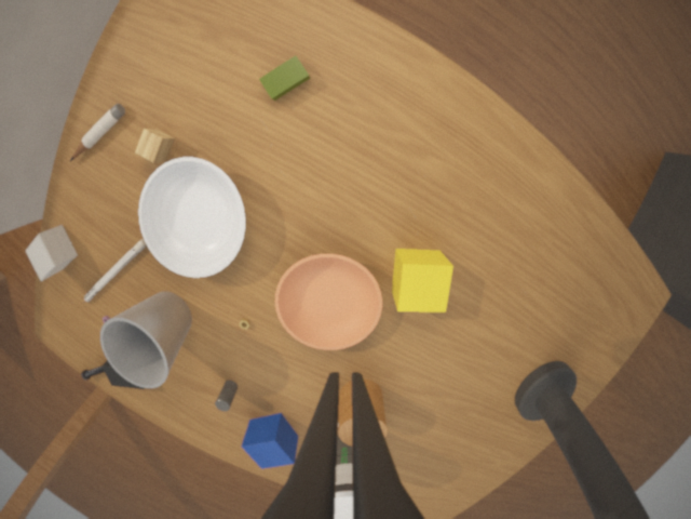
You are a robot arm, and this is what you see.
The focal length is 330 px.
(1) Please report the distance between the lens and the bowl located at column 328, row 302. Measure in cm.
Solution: 31.3 cm
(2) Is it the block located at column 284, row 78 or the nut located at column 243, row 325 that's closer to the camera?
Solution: the block
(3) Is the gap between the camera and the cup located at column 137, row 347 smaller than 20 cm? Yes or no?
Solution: no
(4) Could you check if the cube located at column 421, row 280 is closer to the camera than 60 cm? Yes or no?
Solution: yes
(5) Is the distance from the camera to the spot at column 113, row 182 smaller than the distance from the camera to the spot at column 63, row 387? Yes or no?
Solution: yes
